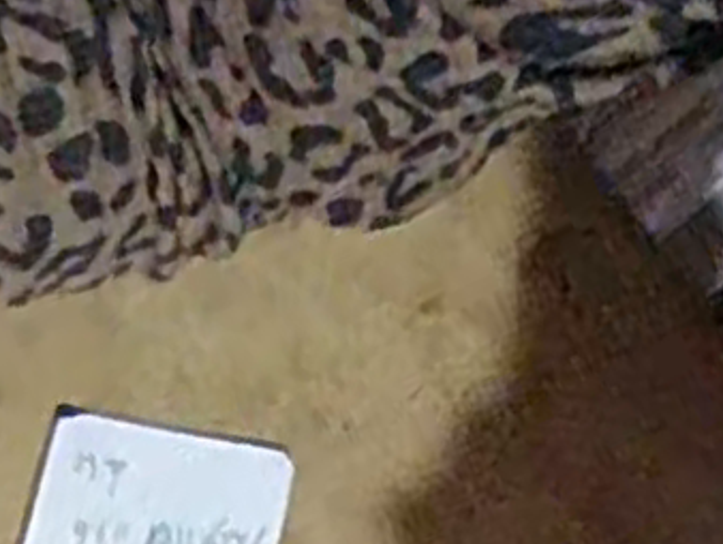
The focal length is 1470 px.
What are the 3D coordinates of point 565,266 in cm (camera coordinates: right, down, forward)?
(5.4, -0.1, 38.6)

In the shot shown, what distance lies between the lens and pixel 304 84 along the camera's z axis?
300 millimetres

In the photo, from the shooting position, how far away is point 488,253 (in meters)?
0.386

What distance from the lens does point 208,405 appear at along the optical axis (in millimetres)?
367

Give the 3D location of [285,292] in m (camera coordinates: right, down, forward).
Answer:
(-0.019, 0.005, 0.377)

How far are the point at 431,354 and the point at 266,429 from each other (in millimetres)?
47

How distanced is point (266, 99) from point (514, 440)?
11.6cm

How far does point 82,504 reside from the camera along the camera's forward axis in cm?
35.5

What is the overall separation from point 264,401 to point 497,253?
0.073m

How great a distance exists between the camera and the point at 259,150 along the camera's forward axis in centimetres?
31.7

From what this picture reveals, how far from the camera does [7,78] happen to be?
0.295 meters

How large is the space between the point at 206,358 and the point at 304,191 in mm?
64

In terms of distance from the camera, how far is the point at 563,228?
391 mm

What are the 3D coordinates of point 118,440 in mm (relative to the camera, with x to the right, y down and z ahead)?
(-60, 41, 362)

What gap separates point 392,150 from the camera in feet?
1.059

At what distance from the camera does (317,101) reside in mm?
304

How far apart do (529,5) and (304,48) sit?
0.147ft
